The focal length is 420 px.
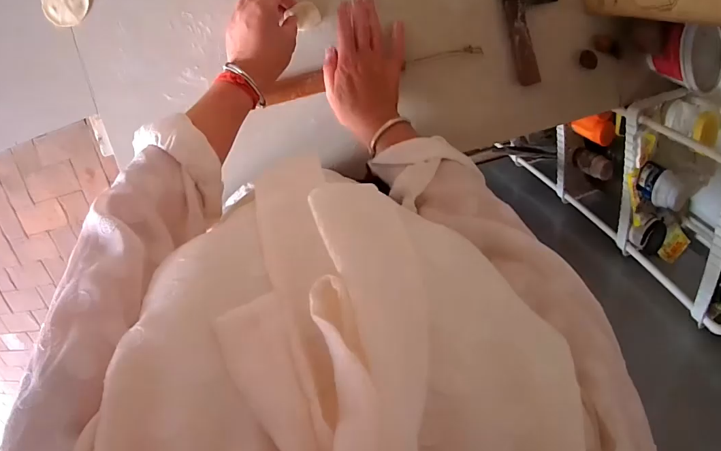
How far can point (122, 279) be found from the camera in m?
0.252

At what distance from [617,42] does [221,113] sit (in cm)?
59.7

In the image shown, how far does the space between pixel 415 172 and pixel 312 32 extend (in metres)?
0.220

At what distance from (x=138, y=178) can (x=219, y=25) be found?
0.253 m

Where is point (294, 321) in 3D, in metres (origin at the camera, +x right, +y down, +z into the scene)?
(-0.031, 0.048, 0.201)

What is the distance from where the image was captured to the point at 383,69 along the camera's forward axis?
0.478 metres

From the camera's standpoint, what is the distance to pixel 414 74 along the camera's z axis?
1.642 feet

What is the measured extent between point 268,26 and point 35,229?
1.421 metres

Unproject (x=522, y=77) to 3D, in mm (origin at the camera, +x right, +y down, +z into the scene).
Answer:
(238, -199, 539)

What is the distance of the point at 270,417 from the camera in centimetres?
17.3

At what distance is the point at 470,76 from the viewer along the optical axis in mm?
526

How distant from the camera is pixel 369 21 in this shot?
0.457m

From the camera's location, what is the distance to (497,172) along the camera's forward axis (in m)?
1.332

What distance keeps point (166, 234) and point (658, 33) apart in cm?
73.6

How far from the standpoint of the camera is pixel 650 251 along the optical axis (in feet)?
2.195

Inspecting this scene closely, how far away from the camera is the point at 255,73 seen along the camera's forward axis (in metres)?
0.403

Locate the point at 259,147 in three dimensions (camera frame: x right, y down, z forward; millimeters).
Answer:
(-132, -102, 530)
